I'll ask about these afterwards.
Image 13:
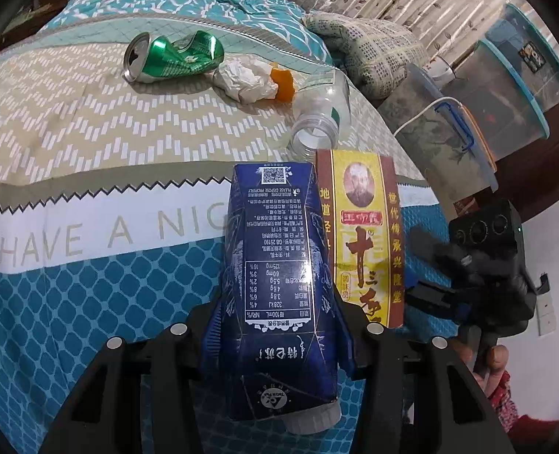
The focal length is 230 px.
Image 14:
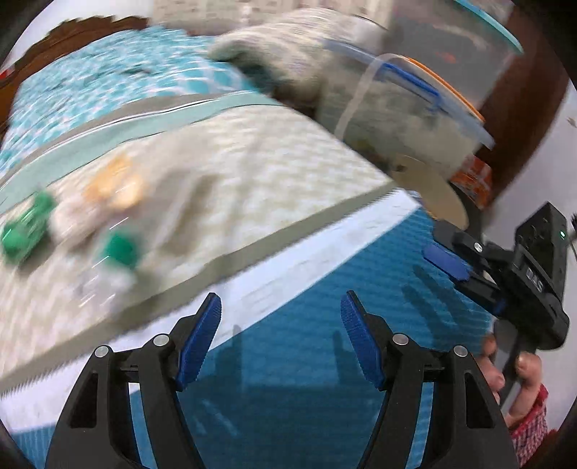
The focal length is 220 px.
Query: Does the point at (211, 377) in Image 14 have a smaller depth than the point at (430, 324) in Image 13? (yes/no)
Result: Yes
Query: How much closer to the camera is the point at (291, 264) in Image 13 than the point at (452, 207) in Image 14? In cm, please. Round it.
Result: 30 centimeters
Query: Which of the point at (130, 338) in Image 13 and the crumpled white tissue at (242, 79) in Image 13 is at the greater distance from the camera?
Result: The crumpled white tissue at (242, 79) in Image 13
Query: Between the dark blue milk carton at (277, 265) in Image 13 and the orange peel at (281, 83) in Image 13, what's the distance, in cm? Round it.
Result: 21 centimeters
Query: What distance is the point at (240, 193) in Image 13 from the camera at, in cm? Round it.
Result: 11 centimeters
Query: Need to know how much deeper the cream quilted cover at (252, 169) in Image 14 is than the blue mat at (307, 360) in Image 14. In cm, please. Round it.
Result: 11 centimeters
